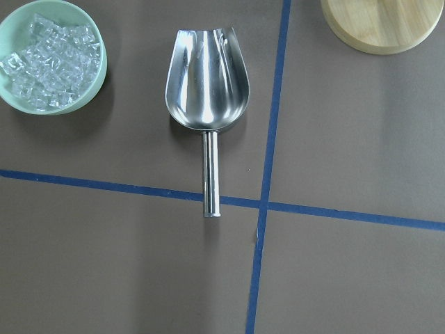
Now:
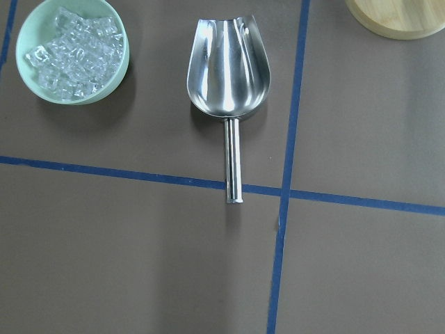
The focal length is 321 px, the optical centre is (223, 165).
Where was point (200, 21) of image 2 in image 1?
[180, 31]
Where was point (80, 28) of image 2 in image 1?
[56, 37]
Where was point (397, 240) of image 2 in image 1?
[372, 252]
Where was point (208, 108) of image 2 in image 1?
[187, 120]
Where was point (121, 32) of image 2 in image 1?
[98, 41]
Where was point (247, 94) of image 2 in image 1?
[226, 106]
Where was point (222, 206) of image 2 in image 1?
[200, 218]
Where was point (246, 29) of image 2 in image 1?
[225, 40]
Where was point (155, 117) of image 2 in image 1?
[133, 128]
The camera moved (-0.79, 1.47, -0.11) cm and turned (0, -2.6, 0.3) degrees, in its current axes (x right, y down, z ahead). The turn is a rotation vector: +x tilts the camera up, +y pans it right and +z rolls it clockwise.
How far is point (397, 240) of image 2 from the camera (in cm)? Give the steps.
Same point in image 1: (372, 252)
Lens distortion: small
With the camera's turn undone = (372, 252) rotated by (0, 2.6, -0.3) degrees = (391, 253)
Parallax in y = 253 - 240 = 13 px
Pixels from centre = 253 - 165 = 88 px
Depth = (focal length * move down - pixels from centre * move ahead) / parallax = (321 * 1.47 - 88 * (-0.11)) / 13 = (471.87 - (-9.68)) / 13 = 481.55 / 13 = 37.0 cm
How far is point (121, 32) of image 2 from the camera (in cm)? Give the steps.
Same point in image 1: (98, 41)
Lens distortion: small
With the camera's turn undone = (98, 41) rotated by (0, 2.6, -0.3) degrees = (114, 44)
Parallax in y = 44 - 32 = 12 px
Pixels from centre = 44 - 165 = -121 px
Depth = (focal length * move down - pixels from centre * move ahead) / parallax = (321 * 1.47 - (-121) * (-0.11)) / 12 = (471.87 - 13.31) / 12 = 458.56 / 12 = 38.2 cm
